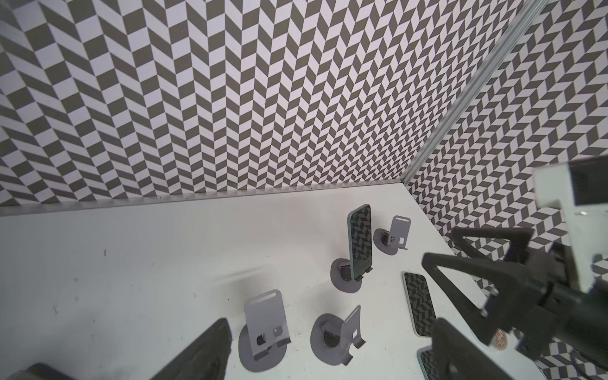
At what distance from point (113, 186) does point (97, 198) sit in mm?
44

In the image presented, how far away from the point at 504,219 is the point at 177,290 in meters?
0.836

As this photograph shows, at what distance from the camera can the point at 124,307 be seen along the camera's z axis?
0.350 meters

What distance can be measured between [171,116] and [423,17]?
0.531 m

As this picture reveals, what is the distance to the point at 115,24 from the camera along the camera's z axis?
0.284 m

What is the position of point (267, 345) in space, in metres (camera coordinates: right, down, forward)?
(-0.092, 0.202, 0.330)

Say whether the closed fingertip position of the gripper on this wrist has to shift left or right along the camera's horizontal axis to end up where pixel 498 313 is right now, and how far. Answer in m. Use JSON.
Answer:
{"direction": "right", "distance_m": 0.134}

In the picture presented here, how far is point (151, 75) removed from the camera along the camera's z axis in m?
0.336

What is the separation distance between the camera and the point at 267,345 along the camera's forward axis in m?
0.330

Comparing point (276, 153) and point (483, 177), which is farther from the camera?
point (483, 177)

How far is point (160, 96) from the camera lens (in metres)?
0.360

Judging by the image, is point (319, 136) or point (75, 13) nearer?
point (75, 13)

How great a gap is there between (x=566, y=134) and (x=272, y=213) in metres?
0.733

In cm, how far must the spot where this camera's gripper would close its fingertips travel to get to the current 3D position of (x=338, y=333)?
36.0

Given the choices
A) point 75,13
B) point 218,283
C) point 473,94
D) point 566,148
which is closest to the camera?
point 75,13

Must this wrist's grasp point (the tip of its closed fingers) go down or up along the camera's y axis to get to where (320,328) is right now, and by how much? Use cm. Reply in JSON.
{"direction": "down", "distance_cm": 17.9}

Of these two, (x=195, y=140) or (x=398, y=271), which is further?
(x=398, y=271)

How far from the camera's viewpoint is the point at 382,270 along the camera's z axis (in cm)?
57.1

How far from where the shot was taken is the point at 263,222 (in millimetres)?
539

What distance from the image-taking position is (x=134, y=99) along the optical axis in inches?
13.75

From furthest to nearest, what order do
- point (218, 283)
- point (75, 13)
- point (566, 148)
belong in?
point (566, 148) > point (218, 283) > point (75, 13)

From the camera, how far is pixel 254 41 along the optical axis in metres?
0.357

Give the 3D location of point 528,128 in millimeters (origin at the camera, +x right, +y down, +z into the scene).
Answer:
(529, -194, 561)

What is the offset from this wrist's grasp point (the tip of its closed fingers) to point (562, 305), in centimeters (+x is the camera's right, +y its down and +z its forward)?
(16.4, 1.3, 5.3)

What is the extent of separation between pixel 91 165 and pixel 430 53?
2.466 ft

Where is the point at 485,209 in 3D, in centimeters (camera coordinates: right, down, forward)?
(49.3, 0.8, 66.5)

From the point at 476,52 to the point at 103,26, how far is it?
76.5 cm
